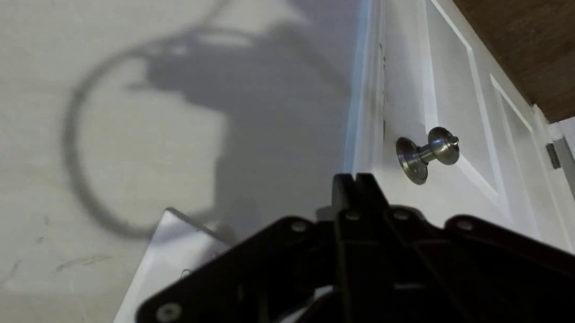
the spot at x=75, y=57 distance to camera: 250 mm
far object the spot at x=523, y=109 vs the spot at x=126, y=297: the spot at x=523, y=109
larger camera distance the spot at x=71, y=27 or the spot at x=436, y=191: the spot at x=436, y=191
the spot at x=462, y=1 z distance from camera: 1401 mm
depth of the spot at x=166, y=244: 232 mm
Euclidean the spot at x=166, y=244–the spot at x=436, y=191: 449 mm
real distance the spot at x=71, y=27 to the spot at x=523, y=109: 1634 mm
